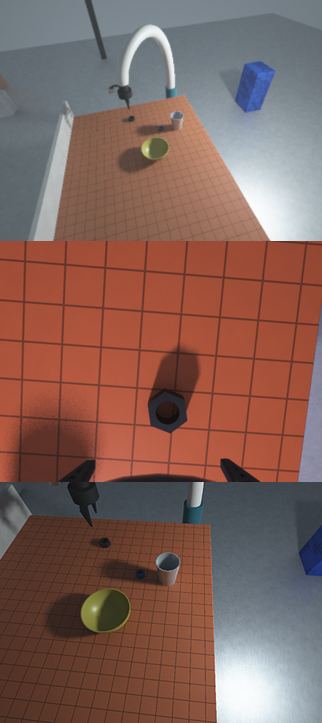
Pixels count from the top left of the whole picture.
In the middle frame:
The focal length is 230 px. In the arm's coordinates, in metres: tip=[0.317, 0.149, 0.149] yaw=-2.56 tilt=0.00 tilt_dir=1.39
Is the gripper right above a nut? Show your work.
Nut: at (168, 422)
Going straight down, the gripper lands at: (158, 403)
Error right in the picture ≈ 0.011 m
Error up in the picture ≈ -0.017 m
Picture right, in the arm's axes = (cos(yaw), sin(yaw)) = (cos(-2.56), sin(-2.56)) = (-0.836, -0.549)
Picture up, in the arm's axes = (-sin(yaw), cos(yaw)) = (0.549, -0.836)
Move = error right × picture right + error up × picture up = 0.011 × (-0.836, -0.549) + (-0.017) × (0.549, -0.836) = (-0.019, 0.008) m
Target = tip + move = (0.317, 0.149) + (-0.019, 0.008) = (0.298, 0.157) m
Distance to move = √((-0.019)² + 0.008²) = 0.021 m
Lined up (within 0.02 m)? 0.021 ≥ 0.02, so no
